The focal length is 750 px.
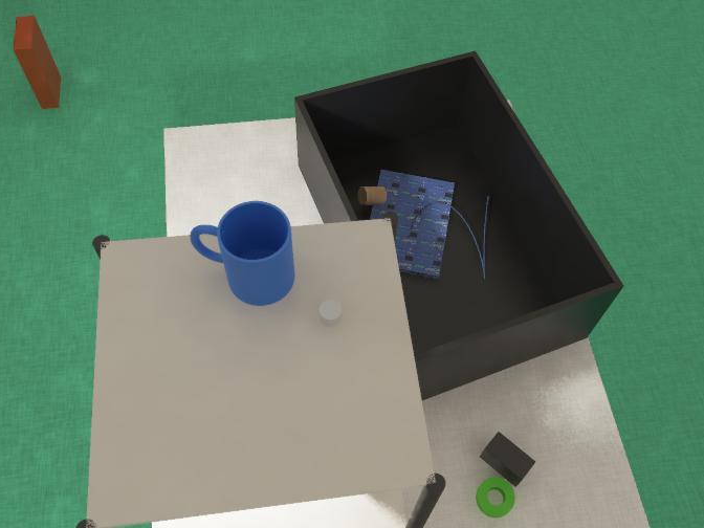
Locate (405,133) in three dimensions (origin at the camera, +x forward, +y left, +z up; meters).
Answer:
(1.692, -0.123, 0.296)

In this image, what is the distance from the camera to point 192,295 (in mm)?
832

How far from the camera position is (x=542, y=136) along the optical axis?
104.40 inches

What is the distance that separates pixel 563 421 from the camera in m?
1.384

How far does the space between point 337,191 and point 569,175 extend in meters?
1.445

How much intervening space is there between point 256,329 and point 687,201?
2148mm

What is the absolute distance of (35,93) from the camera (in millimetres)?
2576

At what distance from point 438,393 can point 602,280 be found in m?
0.368

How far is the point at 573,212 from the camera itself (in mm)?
1357

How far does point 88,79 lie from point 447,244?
5.699ft

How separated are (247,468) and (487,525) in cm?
69.4

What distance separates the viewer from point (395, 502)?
1011 mm

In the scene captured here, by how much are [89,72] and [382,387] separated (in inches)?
91.78

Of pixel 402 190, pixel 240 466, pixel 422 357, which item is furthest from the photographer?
pixel 402 190

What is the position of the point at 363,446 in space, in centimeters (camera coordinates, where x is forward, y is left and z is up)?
(75.1, -1.1, -18.4)

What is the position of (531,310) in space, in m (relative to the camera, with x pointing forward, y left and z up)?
(1.497, -0.364, -0.095)

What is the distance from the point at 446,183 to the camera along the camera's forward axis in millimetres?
1635

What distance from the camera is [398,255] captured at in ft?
5.052

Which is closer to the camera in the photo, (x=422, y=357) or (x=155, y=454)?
(x=155, y=454)

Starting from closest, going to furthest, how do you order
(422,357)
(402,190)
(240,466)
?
(240,466)
(422,357)
(402,190)

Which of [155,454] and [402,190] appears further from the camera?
[402,190]

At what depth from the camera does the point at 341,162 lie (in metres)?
1.671
